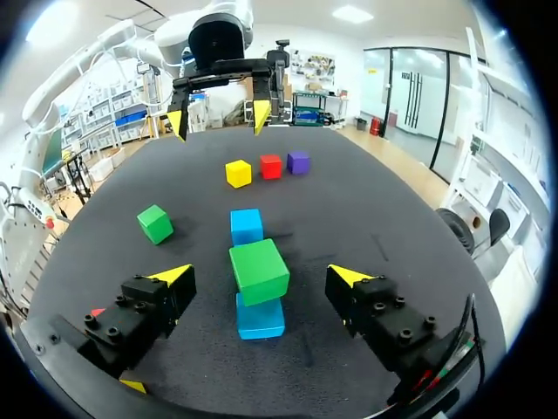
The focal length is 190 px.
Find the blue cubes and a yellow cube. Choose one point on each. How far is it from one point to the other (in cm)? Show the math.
Blue cubes: at (246, 225), depth ≈ 17.5 cm
Yellow cube: at (237, 173), depth ≈ 27.5 cm
Offset across the image ≈ 7.2 cm
Depth offset = 27.5 - 17.5 = 10.0 cm
Total distance = √(offset across the image² + depth offset²) = √(7.2² + 10.0²) = 12.3 cm
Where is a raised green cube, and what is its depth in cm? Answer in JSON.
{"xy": [259, 271], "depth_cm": 10.0}
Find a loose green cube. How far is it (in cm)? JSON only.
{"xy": [154, 223], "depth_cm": 17.7}
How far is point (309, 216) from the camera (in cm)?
23.0
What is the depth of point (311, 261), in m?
0.173
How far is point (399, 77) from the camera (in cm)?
249.8
